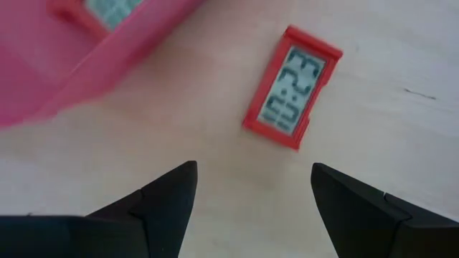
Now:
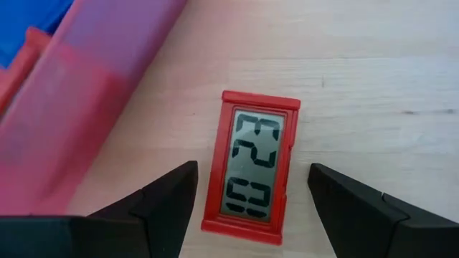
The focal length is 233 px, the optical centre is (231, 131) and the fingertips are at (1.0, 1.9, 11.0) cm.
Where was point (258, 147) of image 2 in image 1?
[299, 79]
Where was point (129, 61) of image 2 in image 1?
out of view
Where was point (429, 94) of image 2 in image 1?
[421, 81]
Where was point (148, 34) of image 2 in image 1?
out of view
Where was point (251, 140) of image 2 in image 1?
[296, 72]
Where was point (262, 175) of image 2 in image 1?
[296, 100]
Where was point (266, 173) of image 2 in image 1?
[300, 100]
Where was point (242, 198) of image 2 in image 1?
[276, 111]
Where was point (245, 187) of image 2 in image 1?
[281, 105]
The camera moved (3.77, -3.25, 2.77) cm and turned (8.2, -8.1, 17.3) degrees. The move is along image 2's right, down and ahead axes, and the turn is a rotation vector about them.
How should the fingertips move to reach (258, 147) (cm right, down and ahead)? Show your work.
Same point in image 1: (299, 79)
Lens distortion: small
With the camera's turn undone = (299, 79) rotated by (-8.2, 8.1, -17.3) degrees = (319, 88)
Disparity in x = 319 − 258 = 61 px
Pixels from centre = 319 − 231 = 88 px
Depth = (focal length × move right − pixels from centre × move ahead) / disparity = (233 × 3.77 − 88 × 2.77) / 61 = (878.41 − 243.76) / 61 = 634.65 / 61 = 10.4 cm
Right of the camera = (x − centre x) × depth / focal length = (258 − 231) × 10.4 / 233 = 1.2 cm
Down from the camera = (y − centre y) × depth / focal length = (147 − 131) × 10.4 / 233 = 0.7 cm
Offset = (right, down, depth) − fingertips = (1.2, 0.7, 10.4) − (1.0, 1.9, 11.0) = (0.2, -1.2, -0.6) cm
Between the fingers? maybe
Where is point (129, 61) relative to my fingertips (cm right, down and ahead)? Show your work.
Same point in image 1: out of view, so can't triangulate
Estimated depth ≈ 10.7 cm
Right of the camera = (x − centre x) × depth / focal length = (129 − 231) × 10.7 / 233 = -4.7 cm
Down from the camera = (y − centre y) × depth / focal length = (61 − 131) × 10.7 / 233 = -3.2 cm
Offset = (right, down, depth) − fingertips = (-4.7, -3.2, 10.7) − (1.0, 1.9, 11.0) = (-5.7, -5.1, -0.3) cm
Between the fingers? no
